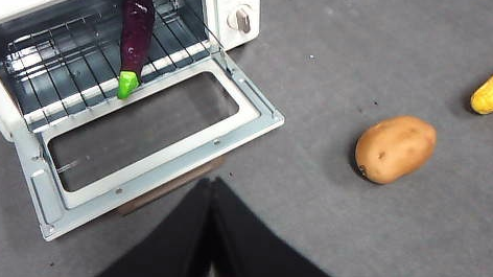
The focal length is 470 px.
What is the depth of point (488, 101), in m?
0.568
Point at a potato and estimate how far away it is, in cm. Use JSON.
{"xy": [396, 144], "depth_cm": 50.7}
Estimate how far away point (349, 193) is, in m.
0.536
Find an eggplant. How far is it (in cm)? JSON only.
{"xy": [138, 10], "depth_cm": 58.3}
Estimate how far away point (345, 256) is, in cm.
49.1
